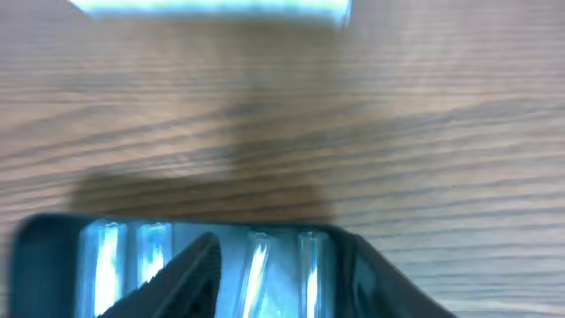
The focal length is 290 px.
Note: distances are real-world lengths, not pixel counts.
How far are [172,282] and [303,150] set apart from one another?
12.6 centimetres

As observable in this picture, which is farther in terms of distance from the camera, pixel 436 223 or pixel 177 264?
pixel 436 223

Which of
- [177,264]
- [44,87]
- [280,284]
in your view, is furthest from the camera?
[44,87]

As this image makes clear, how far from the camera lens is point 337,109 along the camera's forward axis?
187mm

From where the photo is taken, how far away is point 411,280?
17.6 cm

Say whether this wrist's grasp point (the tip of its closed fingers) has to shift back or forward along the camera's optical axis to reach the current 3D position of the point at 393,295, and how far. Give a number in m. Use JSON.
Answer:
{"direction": "back", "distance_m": 0.034}

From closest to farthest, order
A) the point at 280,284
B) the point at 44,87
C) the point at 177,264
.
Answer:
the point at 177,264
the point at 280,284
the point at 44,87

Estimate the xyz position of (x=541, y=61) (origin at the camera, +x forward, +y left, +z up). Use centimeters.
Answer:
(18.1, -16.4, 6.4)

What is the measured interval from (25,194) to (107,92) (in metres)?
0.089

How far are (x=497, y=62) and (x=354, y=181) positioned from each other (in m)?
0.120

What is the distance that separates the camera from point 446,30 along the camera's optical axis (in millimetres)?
187

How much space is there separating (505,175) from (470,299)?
0.262ft

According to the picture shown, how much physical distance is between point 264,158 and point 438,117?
0.374 feet

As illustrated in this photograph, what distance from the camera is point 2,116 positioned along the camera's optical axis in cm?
20.0

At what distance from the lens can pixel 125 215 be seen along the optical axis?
0.189 m

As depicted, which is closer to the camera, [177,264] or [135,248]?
[177,264]

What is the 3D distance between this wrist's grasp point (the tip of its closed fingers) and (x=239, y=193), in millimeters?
93

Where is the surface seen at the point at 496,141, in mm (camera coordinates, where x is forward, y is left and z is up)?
(180, -135, 13)

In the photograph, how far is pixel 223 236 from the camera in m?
0.182

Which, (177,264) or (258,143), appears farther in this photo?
(258,143)

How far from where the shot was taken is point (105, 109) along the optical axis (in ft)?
0.643

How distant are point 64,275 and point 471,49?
29.3 centimetres

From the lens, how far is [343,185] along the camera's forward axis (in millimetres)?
183

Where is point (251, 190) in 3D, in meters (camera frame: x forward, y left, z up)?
(0.186, 0.020, -0.018)

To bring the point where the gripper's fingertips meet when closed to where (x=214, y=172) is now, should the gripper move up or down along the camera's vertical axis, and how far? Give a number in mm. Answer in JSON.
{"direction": "up", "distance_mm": 22}

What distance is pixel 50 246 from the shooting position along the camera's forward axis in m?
0.167

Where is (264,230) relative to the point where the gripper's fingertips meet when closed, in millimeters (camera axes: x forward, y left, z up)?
(81, 12, -14)
